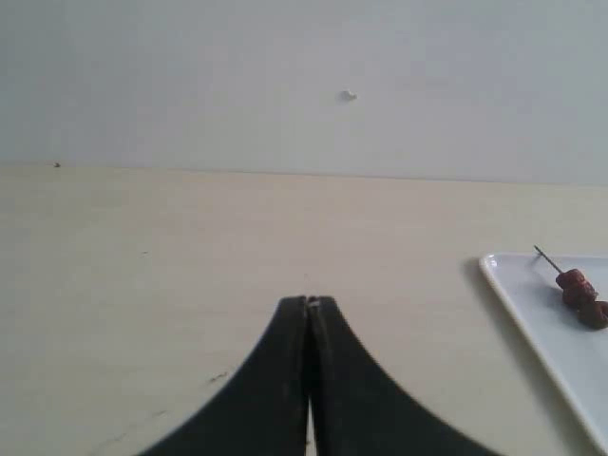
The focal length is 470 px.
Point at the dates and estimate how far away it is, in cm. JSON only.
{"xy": [581, 295], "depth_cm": 47.3}
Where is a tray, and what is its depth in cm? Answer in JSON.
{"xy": [541, 313], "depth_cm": 47.3}
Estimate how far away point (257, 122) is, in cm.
64.8
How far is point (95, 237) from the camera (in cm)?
52.3
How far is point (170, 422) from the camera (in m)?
0.338
